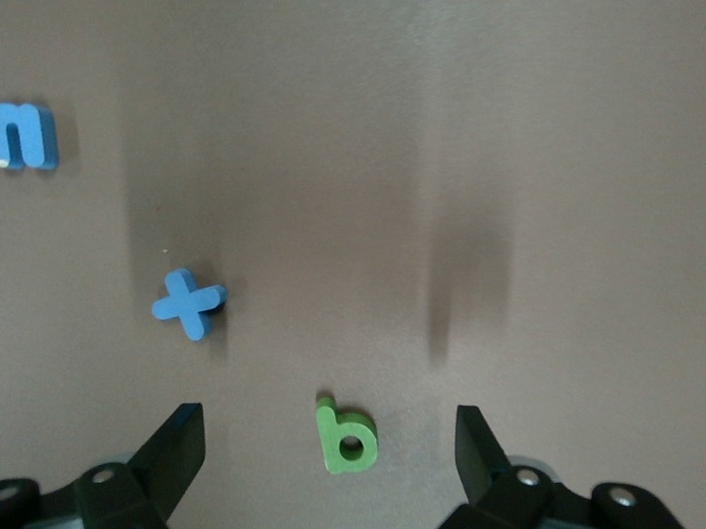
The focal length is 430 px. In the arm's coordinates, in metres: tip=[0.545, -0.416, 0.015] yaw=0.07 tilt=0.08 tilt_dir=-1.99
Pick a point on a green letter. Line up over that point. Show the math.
Green letter: at (337, 427)
Going straight down, the gripper lands at: (333, 410)
Error right in the picture: about 0.002 m
Error up in the picture: about -0.007 m
Picture right, in the arm's axes = (cos(yaw), sin(yaw)) = (cos(0.07), sin(0.07)) = (0.998, 0.070)
Picture up, in the arm's axes = (-sin(yaw), cos(yaw)) = (-0.070, 0.998)
Move = error right * picture right + error up * picture up = 0.002 * (0.998, 0.070) + (-0.007) * (-0.070, 0.998) = (0.002, -0.007) m
Target = tip + move = (0.545, -0.416) + (0.002, -0.007) = (0.547, -0.423) m
Length of the move = sqrt(0.002^2 + (-0.007)^2) = 0.007 m
Lined up before the move (within 0.02 m)? 0.007 < 0.02, so yes
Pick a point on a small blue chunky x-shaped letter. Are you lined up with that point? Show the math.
Small blue chunky x-shaped letter: at (188, 302)
Going straight down, the gripper lands at: (333, 410)
Error right in the picture: about -0.058 m
Error up in the picture: about 0.047 m
Picture right, in the arm's axes = (cos(yaw), sin(yaw)) = (cos(0.07), sin(0.07)) = (0.998, 0.070)
Picture up, in the arm's axes = (-sin(yaw), cos(yaw)) = (-0.070, 0.998)
Move = error right * picture right + error up * picture up = -0.058 * (0.998, 0.070) + 0.047 * (-0.070, 0.998) = (-0.061, 0.043) m
Target = tip + move = (0.545, -0.416) + (-0.061, 0.043) = (0.484, -0.373) m
Length of the move = sqrt((-0.061)^2 + 0.043^2) = 0.075 m
Lined up (within 0.02 m)? 0.075 >= 0.02, so no
